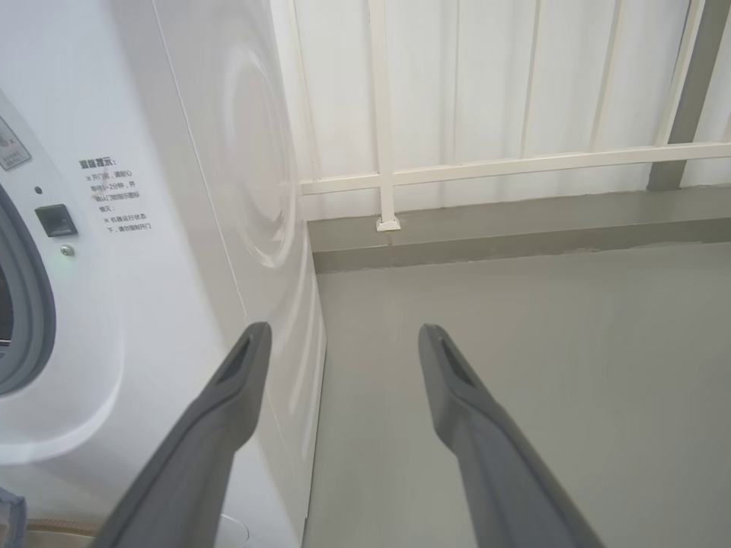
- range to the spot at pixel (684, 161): 125.3 cm
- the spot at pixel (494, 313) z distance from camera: 89.2 cm
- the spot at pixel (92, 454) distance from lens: 33.5 cm
